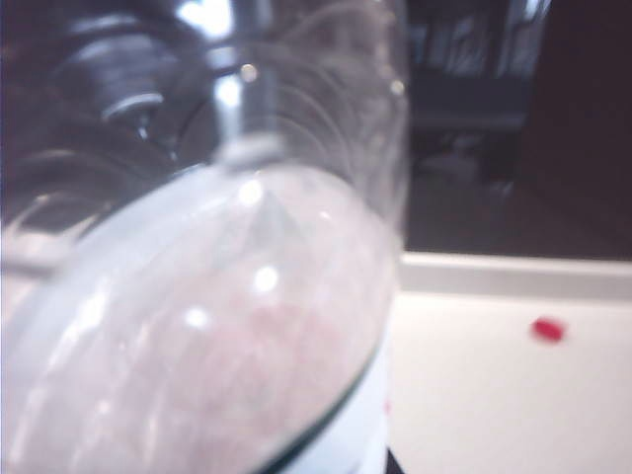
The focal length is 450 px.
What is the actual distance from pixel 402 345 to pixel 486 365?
0.279ft

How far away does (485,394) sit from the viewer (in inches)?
16.15

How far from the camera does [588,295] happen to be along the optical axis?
1.879 ft

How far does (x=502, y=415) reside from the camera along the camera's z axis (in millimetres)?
385

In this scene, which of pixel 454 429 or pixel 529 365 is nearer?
pixel 454 429

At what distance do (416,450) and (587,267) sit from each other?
1.224 ft

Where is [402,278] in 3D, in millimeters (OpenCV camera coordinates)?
(101, 54, 559)

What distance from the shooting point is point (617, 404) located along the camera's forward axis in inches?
16.00

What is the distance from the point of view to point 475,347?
19.07 inches

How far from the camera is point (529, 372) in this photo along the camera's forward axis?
0.446 metres

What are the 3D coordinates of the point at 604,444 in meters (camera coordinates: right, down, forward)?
(0.225, 0.167, 0.357)

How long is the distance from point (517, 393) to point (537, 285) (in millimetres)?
195

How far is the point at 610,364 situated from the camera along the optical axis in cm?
46.7

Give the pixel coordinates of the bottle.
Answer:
[198,327]

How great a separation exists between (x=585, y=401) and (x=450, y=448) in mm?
154

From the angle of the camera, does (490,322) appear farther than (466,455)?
Yes

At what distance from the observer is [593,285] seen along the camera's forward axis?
0.568 m

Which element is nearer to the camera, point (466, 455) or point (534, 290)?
point (466, 455)
